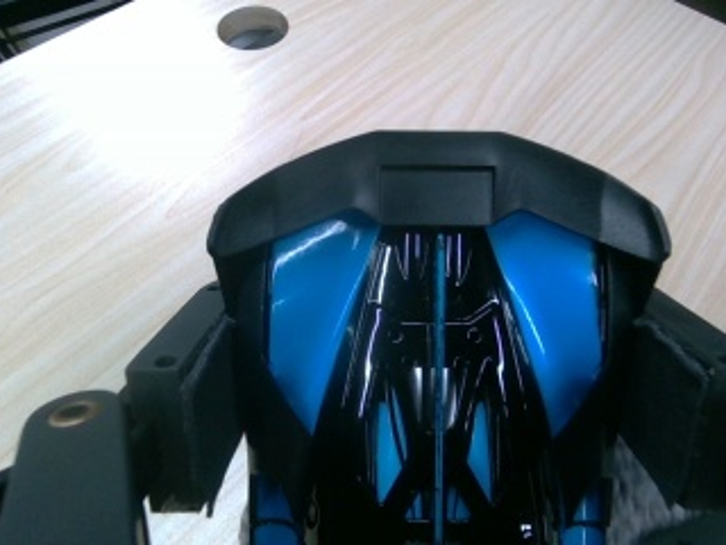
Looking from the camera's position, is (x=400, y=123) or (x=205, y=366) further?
(x=400, y=123)

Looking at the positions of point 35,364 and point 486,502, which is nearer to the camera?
point 486,502

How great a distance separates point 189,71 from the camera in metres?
0.320

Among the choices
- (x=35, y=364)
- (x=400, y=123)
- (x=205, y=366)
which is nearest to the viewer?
(x=205, y=366)

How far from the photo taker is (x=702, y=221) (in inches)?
10.58

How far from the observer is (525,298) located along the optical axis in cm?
7.3

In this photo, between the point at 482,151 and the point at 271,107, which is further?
the point at 271,107

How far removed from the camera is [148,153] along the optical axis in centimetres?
28.6

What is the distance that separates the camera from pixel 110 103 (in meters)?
0.305

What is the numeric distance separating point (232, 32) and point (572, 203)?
339 millimetres

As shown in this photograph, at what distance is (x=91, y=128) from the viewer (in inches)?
11.60

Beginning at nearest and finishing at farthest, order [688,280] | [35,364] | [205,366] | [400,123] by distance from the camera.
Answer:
1. [205,366]
2. [35,364]
3. [688,280]
4. [400,123]

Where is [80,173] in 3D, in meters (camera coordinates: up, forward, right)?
(0.055, 0.278, -0.158)

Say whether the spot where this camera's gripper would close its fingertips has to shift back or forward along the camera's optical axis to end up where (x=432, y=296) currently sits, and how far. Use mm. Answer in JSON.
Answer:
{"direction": "back", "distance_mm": 38}

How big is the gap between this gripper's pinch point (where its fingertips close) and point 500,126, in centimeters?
22.3

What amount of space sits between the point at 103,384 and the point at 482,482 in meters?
0.198

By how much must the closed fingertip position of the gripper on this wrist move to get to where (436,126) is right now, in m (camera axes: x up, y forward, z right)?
(0.097, 0.187, 0.033)

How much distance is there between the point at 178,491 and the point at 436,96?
292 millimetres

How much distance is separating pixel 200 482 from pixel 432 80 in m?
0.302

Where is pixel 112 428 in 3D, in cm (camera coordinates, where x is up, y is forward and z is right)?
(-1.9, 6.2, -3.1)

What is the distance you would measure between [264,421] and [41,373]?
0.196 m

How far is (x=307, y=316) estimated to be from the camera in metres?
0.074

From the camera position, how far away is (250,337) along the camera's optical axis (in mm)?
76

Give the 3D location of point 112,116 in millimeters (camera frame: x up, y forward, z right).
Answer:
(94, 299, -151)

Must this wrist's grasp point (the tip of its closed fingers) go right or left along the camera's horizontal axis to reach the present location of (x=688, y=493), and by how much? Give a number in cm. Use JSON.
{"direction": "right", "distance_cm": 2.9}

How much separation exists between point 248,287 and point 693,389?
61 millimetres

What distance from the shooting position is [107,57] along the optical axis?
0.325 m
